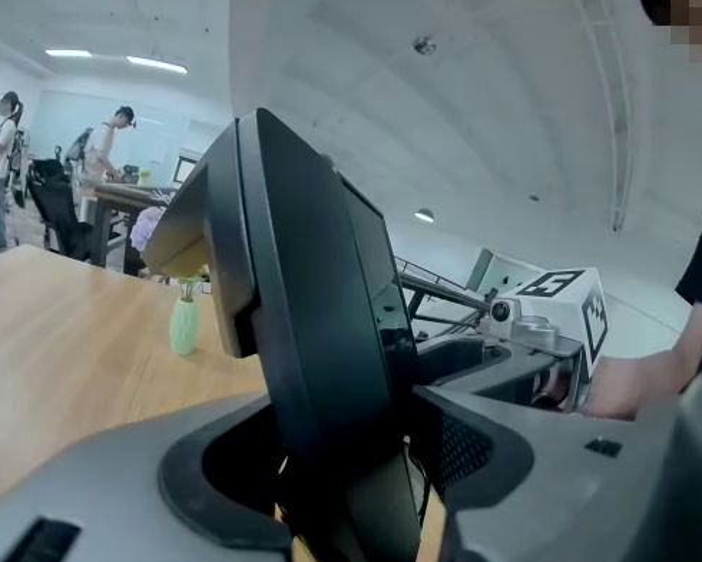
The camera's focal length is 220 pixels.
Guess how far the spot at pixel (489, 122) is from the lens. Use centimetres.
around 252.7 cm

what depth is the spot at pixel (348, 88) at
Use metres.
around 2.802 m

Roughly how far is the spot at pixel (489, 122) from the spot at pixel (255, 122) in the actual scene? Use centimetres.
around 399.7 cm

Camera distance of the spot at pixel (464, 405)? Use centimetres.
around 7.8 cm

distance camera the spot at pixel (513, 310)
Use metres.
around 0.158 m

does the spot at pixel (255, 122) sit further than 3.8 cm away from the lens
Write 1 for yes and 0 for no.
1

